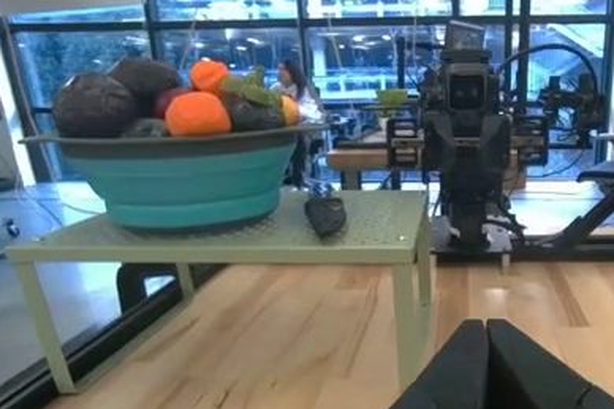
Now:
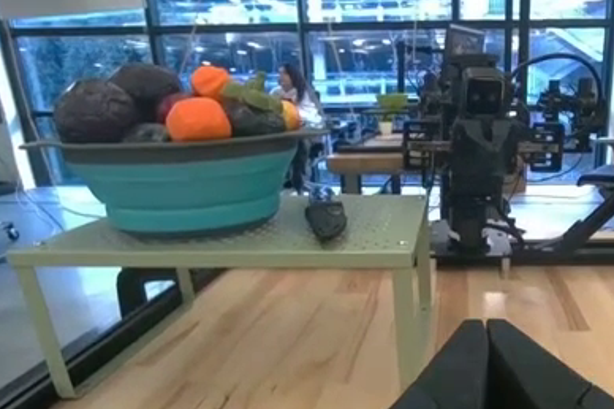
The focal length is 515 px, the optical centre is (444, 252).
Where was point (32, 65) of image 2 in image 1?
[31, 62]
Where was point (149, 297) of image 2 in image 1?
[149, 293]
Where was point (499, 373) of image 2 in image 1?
on the gripper
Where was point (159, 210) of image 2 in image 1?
[158, 205]
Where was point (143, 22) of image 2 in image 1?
[142, 18]
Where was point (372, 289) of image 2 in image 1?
[372, 285]
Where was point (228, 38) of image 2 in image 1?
[228, 34]
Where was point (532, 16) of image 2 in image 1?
[533, 12]
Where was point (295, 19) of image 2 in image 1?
[294, 15]
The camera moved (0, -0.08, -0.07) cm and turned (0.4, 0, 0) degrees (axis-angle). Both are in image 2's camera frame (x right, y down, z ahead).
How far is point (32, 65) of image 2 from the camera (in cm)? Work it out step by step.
Match in image 1: (31, 62)
Lens distortion: too large to triangulate
Depth by eye ~ 431.4 cm
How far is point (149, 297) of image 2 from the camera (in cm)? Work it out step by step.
Match in image 1: (149, 293)
Lens distortion: small
Corrected for the turn = (149, 293) rotated by (-0.4, 0, 0) degrees = (149, 297)
Shift in x = 149 - 149 = 0 px, too small to triangulate
Depth by eye ~ 61.1 cm
